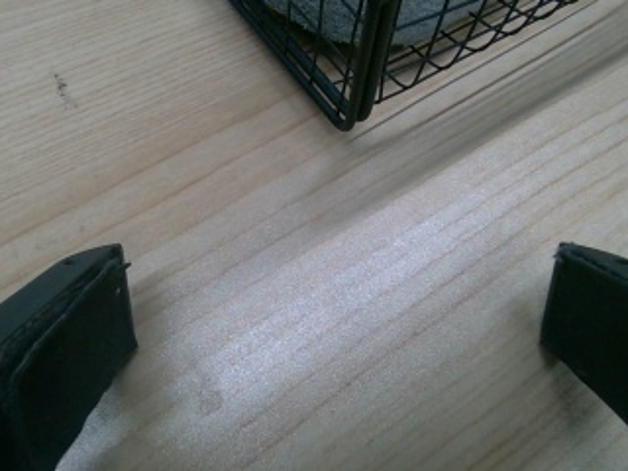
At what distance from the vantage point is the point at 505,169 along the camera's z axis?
118 mm

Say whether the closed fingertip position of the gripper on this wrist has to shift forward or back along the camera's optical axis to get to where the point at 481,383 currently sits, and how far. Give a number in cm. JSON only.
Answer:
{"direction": "back", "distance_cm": 2.0}

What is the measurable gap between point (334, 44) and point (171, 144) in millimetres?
60

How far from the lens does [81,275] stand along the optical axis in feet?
0.223

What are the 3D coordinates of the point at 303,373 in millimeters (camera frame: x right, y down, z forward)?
(-2, 30, 93)

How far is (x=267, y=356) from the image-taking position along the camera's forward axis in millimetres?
94

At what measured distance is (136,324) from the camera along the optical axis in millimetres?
96

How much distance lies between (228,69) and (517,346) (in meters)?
0.109

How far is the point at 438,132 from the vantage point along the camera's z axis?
12.3 centimetres

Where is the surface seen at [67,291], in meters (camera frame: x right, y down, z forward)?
(-0.038, 0.009, 0.064)

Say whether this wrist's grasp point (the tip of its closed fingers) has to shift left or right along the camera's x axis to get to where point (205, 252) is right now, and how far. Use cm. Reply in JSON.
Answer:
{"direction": "left", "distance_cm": 3.0}

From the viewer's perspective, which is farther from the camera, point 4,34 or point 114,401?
point 4,34

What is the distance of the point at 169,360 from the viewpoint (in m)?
0.093

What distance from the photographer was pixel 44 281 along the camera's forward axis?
6.6 cm

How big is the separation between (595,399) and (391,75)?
93 millimetres

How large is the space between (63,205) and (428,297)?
9.5 cm

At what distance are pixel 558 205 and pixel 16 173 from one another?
14.4cm

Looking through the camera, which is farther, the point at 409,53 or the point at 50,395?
the point at 409,53

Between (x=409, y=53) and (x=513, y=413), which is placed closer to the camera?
(x=513, y=413)

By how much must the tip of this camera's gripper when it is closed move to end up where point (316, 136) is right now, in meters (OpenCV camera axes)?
(-0.003, -0.035, 0.006)

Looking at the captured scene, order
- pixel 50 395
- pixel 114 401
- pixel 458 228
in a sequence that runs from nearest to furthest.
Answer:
pixel 50 395 < pixel 114 401 < pixel 458 228

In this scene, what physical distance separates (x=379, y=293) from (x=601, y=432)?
0.173 ft

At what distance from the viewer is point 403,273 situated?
10.4 cm

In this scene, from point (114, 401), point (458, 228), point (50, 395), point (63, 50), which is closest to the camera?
point (50, 395)

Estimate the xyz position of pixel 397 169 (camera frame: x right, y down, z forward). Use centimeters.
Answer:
(2.2, -1.8, 11.7)

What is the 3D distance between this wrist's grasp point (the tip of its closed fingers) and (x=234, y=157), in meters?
0.038

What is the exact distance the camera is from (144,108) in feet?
0.400
